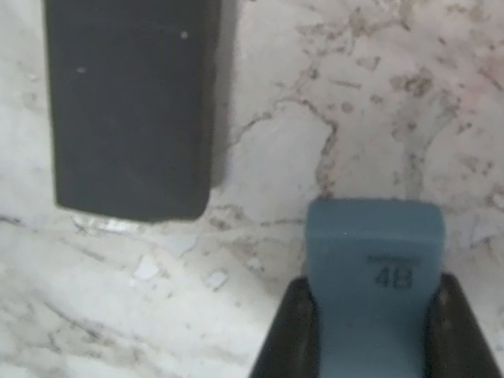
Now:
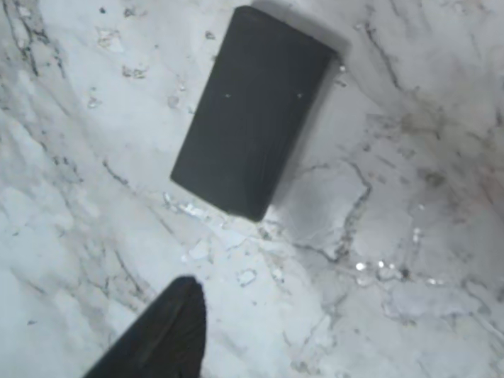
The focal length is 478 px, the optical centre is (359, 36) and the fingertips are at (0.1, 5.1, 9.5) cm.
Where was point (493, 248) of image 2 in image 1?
out of view
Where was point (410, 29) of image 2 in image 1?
out of view
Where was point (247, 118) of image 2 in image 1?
[120, 93]
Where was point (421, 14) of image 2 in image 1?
out of view
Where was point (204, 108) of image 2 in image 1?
[57, 99]
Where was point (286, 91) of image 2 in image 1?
[163, 35]
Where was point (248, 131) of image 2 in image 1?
[129, 110]
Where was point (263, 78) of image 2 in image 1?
[121, 29]
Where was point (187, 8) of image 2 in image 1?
out of view
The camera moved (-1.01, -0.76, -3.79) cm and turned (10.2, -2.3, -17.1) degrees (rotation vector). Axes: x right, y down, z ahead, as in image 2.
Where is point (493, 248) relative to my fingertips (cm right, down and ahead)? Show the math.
In image 1: out of view, so can't triangulate
Depth by eye ≈ 11.8 cm
Right of the camera ≈ 3.3 cm
Down from the camera ≈ 4.9 cm
From the fingertips = (right, down, depth) − fingertips = (3.3, 4.9, 11.8) − (0.1, 5.1, 9.5) = (3.2, -0.2, 2.3) cm
Between the fingers? no
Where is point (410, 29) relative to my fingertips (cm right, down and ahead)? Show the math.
In image 1: out of view, so can't triangulate
Depth by eye ≈ 11.4 cm
Right of the camera = (x − centre x) × depth ÷ focal length = (410 − 359) × 11.4 ÷ 478 = 1.2 cm
Down from the camera = (y − centre y) × depth ÷ focal length = (29 − 36) × 11.4 ÷ 478 = -0.2 cm
From the fingertips = (right, down, depth) − fingertips = (1.2, -0.2, 11.4) − (0.1, 5.1, 9.5) = (1.1, -5.3, 1.9) cm
Between the fingers? no
